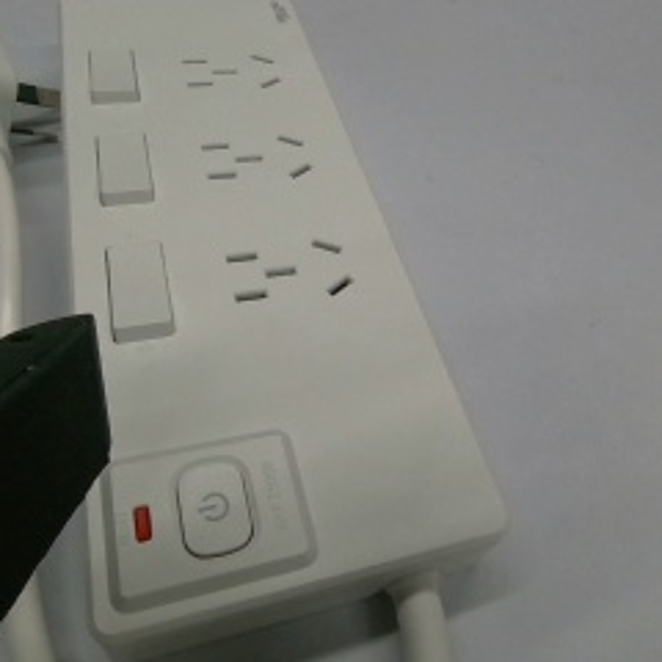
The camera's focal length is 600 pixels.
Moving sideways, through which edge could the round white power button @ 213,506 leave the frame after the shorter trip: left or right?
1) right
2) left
2
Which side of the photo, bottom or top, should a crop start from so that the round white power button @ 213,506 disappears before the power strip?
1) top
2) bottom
2
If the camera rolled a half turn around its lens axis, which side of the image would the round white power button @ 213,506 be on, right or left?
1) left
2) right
2
